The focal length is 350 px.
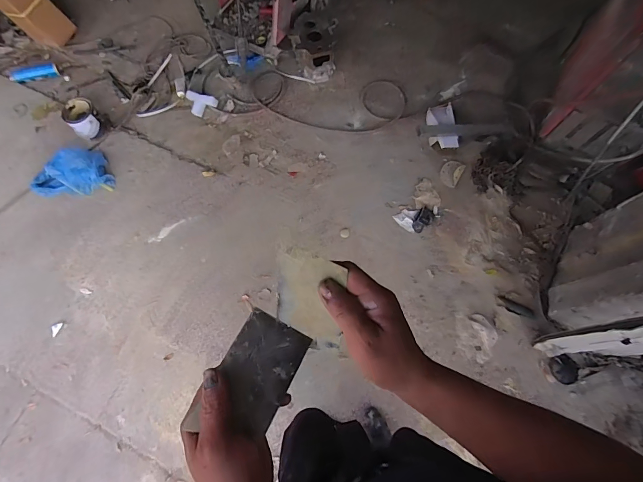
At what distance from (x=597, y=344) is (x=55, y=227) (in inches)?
89.02

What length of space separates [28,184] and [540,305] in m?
2.49

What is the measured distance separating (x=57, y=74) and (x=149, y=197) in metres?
1.01

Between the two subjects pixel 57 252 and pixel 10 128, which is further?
pixel 10 128

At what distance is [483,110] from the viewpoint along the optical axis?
5.786ft

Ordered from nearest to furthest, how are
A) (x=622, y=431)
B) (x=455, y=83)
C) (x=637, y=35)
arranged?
(x=637, y=35) → (x=622, y=431) → (x=455, y=83)

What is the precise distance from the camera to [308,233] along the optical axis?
1.61 meters

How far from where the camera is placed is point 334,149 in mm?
1744

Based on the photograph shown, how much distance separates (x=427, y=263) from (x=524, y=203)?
548mm

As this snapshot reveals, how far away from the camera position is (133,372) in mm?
1424

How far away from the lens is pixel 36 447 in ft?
4.53

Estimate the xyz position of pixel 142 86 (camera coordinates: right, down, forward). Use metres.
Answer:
(-0.987, -0.852, 1.900)

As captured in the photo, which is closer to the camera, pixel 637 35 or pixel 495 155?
pixel 637 35

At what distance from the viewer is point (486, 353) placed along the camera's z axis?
1412 mm

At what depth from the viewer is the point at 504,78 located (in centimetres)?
185.3

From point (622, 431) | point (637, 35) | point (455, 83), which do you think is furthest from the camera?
point (455, 83)

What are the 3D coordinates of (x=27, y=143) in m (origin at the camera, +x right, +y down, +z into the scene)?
(-1.541, -0.514, 1.811)

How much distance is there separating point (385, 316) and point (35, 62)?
8.532 ft

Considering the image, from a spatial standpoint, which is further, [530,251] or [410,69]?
[410,69]

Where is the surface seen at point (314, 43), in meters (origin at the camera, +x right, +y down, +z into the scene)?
(-0.036, -1.017, 1.781)

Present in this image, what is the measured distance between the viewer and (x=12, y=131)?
6.015 feet

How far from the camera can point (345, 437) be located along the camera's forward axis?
460 mm

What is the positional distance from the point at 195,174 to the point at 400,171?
1.01m
